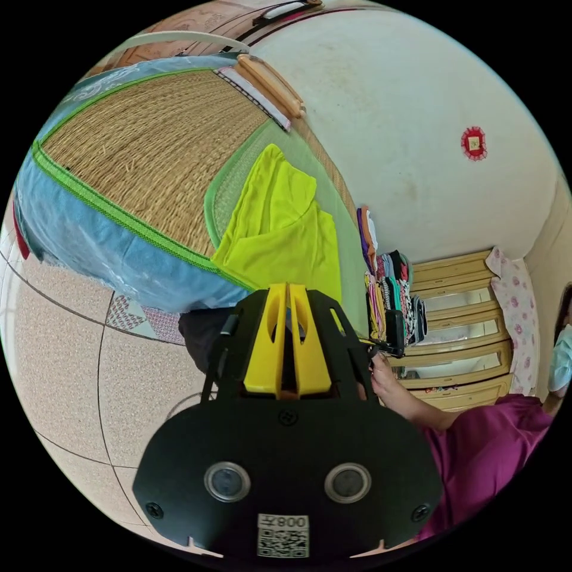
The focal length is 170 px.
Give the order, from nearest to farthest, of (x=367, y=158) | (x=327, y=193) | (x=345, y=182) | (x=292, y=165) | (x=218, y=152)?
(x=218, y=152), (x=292, y=165), (x=327, y=193), (x=367, y=158), (x=345, y=182)

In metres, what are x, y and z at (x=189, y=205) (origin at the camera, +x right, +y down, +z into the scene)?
(-0.171, -0.145, 0.236)

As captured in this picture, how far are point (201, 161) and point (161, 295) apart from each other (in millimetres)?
294

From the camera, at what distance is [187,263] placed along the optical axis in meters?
0.24

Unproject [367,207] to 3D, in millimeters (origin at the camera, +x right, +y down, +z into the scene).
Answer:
(854, -894, 1565)

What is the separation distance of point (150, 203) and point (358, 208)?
1899 mm

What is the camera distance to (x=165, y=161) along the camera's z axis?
7.59 inches

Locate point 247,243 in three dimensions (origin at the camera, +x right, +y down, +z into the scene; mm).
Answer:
(-76, -86, 297)

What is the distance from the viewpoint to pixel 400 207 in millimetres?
1477

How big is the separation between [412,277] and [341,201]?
1593mm

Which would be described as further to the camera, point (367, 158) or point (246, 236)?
point (367, 158)

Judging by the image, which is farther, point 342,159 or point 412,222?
point 412,222

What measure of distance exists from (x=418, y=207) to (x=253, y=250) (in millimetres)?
2046

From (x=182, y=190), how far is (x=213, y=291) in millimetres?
195

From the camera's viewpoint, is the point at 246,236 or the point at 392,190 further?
the point at 392,190

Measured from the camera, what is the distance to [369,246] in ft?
4.64

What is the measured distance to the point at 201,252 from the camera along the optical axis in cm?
24.6

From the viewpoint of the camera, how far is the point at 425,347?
190.4 cm

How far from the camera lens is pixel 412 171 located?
104.3 cm

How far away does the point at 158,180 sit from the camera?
18.6 centimetres

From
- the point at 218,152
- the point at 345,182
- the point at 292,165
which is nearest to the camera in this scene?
the point at 218,152

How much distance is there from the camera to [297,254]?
0.43 m

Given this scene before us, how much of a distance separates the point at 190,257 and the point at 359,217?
1.77 m
